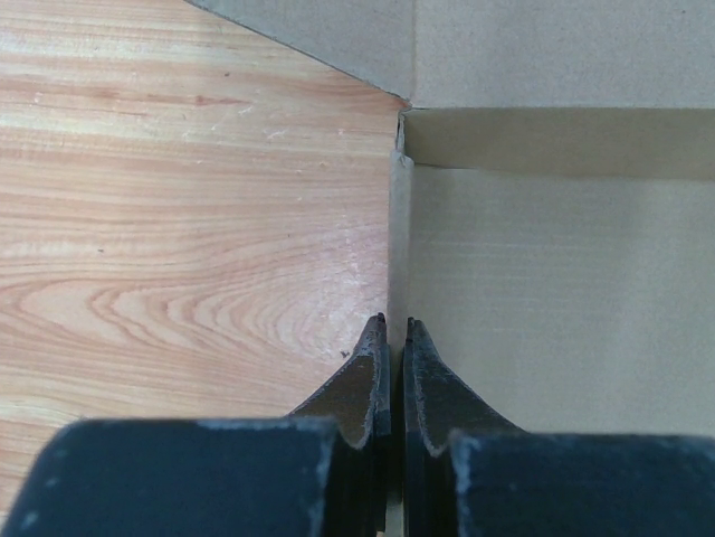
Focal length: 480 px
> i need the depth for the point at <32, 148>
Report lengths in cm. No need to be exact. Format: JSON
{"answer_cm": 20}
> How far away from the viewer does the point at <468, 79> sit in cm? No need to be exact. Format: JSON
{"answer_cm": 12}
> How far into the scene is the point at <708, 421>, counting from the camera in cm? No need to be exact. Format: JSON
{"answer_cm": 17}
